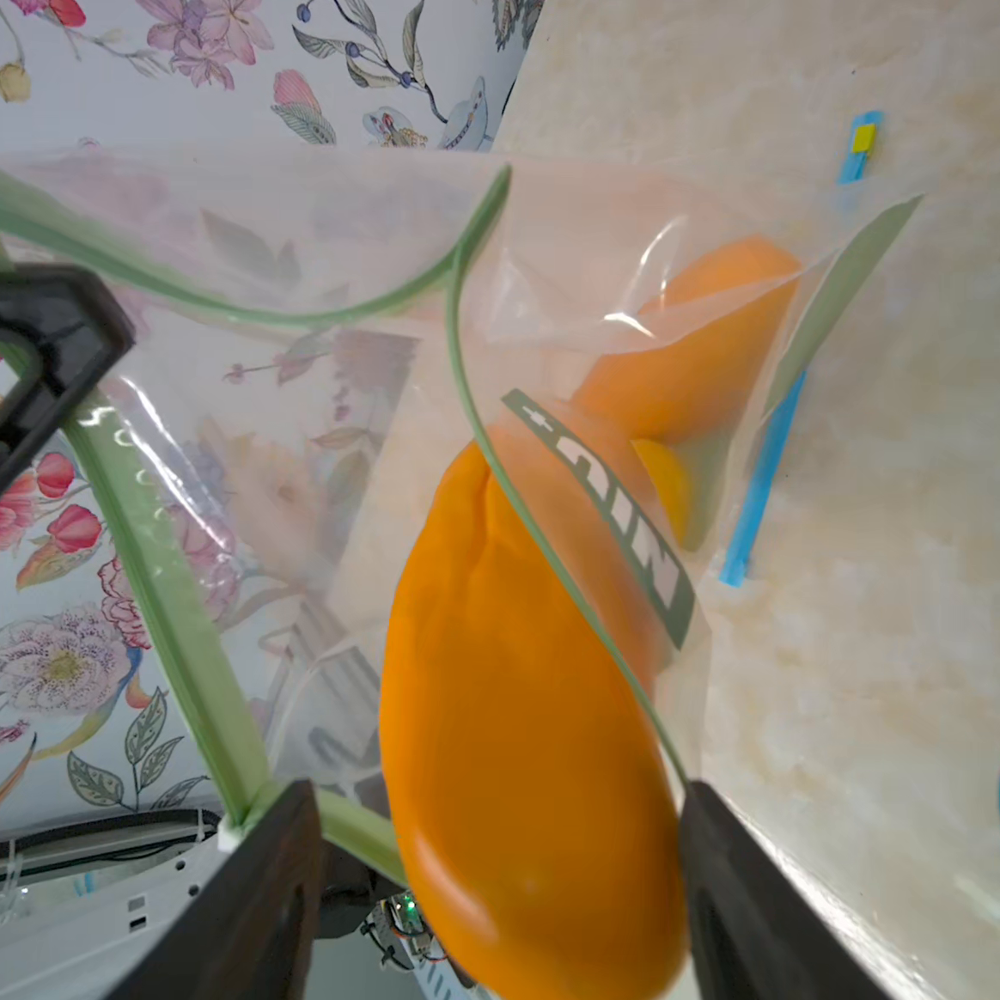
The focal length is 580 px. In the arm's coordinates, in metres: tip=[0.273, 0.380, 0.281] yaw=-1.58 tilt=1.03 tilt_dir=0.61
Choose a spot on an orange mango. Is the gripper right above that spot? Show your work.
Orange mango: pixel (524, 758)
Where the gripper would land: (511, 823)
Error right in the picture ≈ 0.001 m
Error up in the picture ≈ 0.010 m
Picture right, in the arm's axes = (cos(yaw), sin(yaw)) = (cos(-1.58), sin(-1.58)) = (-0.009, -1.000)
Picture up, in the arm's axes = (-sin(yaw), cos(yaw)) = (1.000, -0.009)
Move = error right · picture right + error up · picture up = 0.001 · (-0.009, -1.000) + 0.010 · (1.000, -0.009) = (0.010, -0.001) m
Goal = tip + move = (0.273, 0.380) + (0.010, -0.001) = (0.283, 0.379) m
Length of the move = √(0.010² + (-0.001)²) = 0.010 m
Lined up (within 0.02 m)? 0.010 < 0.02, so yes
